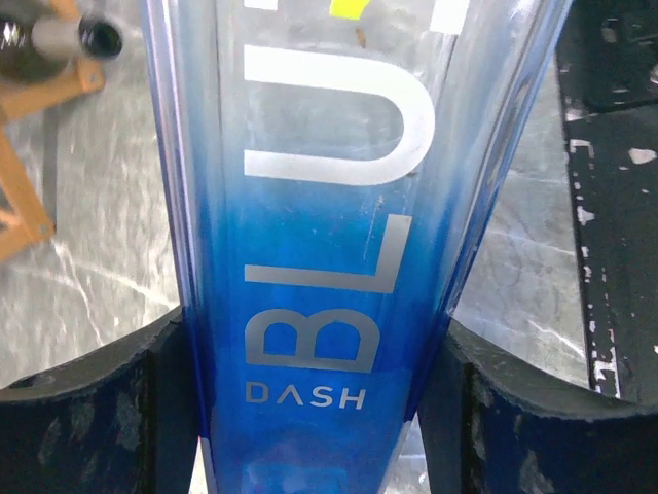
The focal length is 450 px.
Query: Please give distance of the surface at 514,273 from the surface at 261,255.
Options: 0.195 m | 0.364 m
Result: 0.195 m
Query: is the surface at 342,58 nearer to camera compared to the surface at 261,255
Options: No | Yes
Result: Yes
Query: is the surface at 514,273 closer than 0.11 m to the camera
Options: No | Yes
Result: No
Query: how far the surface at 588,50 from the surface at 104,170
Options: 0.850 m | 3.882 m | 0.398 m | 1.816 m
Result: 0.398 m
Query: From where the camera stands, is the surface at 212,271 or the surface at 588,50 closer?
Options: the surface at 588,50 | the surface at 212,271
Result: the surface at 212,271
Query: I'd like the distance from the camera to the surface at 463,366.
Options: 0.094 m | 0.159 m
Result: 0.094 m
